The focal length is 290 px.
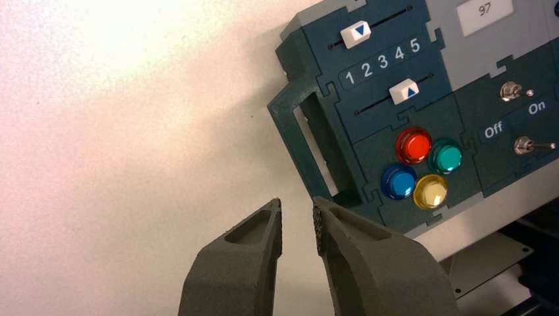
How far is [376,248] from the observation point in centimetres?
8.2

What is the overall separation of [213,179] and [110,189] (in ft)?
0.346

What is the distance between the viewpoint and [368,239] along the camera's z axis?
89 mm

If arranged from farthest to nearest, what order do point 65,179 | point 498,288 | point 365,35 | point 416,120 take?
point 498,288 > point 65,179 > point 416,120 > point 365,35

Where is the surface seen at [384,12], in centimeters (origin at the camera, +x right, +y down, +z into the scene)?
(8.1, -11.5, 21.8)

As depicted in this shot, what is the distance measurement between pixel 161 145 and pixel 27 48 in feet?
0.471

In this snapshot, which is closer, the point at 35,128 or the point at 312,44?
the point at 312,44

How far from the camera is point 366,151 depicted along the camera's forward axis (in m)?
0.238

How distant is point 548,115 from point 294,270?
305mm

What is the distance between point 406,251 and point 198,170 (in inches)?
10.19

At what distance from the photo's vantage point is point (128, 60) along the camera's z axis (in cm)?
27.4

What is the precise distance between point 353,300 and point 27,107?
328mm

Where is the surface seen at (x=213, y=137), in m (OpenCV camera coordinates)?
(-0.069, -0.025, 0.303)

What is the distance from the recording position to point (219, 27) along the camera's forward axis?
0.927ft

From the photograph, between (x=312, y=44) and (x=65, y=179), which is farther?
(x=65, y=179)

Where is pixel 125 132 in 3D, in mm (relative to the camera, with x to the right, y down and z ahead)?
(-155, -28, 287)

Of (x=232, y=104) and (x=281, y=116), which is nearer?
(x=281, y=116)

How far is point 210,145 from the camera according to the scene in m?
0.304

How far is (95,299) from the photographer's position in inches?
12.45

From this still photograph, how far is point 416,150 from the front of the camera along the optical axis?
23.6 centimetres

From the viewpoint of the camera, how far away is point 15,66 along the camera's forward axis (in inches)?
10.22

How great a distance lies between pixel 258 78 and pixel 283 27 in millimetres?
59

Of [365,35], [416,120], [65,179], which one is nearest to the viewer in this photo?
[365,35]
